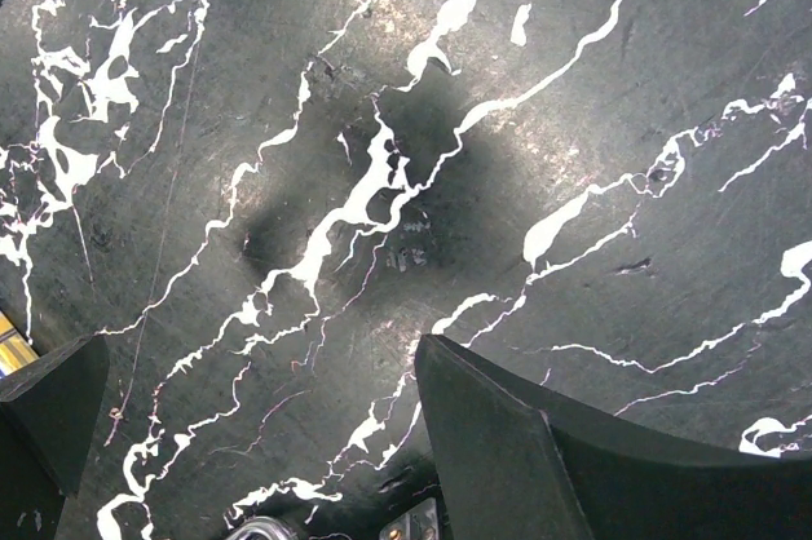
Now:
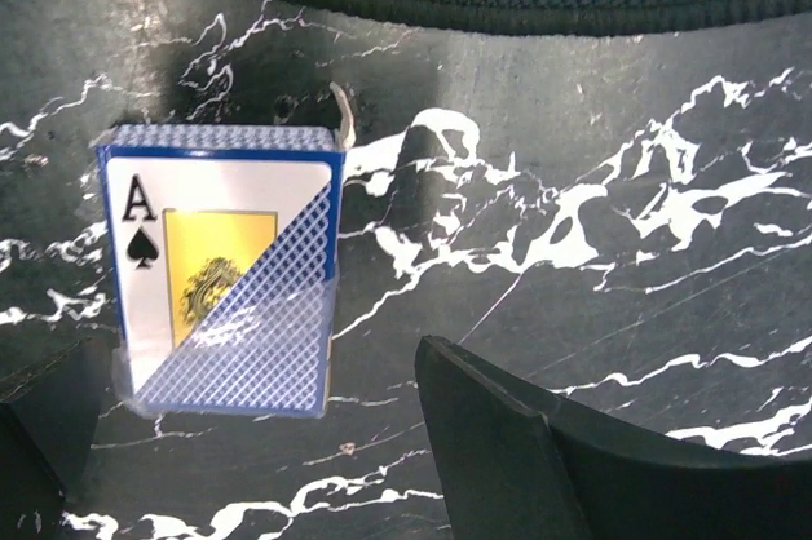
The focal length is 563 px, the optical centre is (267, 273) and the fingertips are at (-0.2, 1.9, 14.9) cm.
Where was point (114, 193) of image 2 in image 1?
out of view
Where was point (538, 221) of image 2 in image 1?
[45, 166]
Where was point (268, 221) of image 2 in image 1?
out of view
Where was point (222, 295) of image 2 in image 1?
out of view
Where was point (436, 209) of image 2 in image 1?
out of view
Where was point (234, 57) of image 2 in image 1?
out of view
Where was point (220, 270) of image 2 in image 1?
out of view
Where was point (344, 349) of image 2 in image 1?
[40, 338]
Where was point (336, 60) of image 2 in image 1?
out of view
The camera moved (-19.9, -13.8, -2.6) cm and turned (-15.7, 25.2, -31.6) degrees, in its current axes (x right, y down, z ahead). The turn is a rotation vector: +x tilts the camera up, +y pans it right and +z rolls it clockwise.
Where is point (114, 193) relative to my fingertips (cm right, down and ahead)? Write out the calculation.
Match in image 1: out of view, so can't triangulate
Depth ≈ 15.2 cm
Right of the camera = (x - centre x) × depth / focal length = (114 - 267) × 15.2 / 563 = -4.1 cm
Down from the camera = (y - centre y) × depth / focal length = (193 - 273) × 15.2 / 563 = -2.2 cm
Offset = (right, down, depth) - fingertips = (-4.1, -2.2, 15.2) - (-0.2, 1.9, 14.9) = (-3.9, -4.1, 0.3) cm
Would closing now pinch that exact spot? no
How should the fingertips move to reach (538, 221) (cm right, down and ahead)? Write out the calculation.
Match in image 1: (45, 166)
Lens distortion: small
Without the rotation = (45, 166) rotated by (15.7, -25.2, 31.6) degrees = (-177, -319)
Disparity in x = -177 - 538 = -715 px
Pixels from centre = -177 - 267 = -444 px
Depth = (focal length × move right - pixels from centre × move ahead) / disparity = (563 × (-19.9) - (-444) × (-2.6)) / (-715) = (-11203.7 - 1154.4) / (-715) = -12358.1 / (-715) = 17.3 cm
Right of the camera = (x - centre x) × depth / focal length = (538 - 267) × 17.3 / 563 = 8.3 cm
Down from the camera = (y - centre y) × depth / focal length = (221 - 273) × 17.3 / 563 = -1.6 cm
Offset = (right, down, depth) - fingertips = (8.3, -1.6, 17.3) - (-0.2, 1.9, 14.9) = (8.5, -3.5, 2.4) cm
Would closing now pinch that exact spot? no
